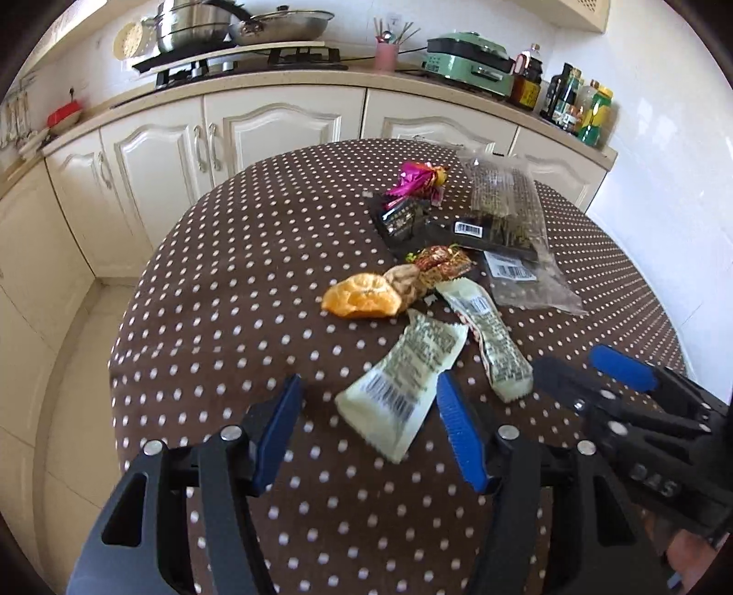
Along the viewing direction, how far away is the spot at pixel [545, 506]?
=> 3.6 in
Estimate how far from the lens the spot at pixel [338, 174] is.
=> 10.2 in
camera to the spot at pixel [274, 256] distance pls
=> 6.8 in
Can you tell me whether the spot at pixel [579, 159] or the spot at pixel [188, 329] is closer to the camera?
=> the spot at pixel [188, 329]
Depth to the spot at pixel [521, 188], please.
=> 9.7 in
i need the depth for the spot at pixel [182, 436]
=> 3.8 in
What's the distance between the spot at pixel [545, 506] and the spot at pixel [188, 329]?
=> 8.2 in
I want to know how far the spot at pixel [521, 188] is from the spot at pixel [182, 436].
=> 13.4 in
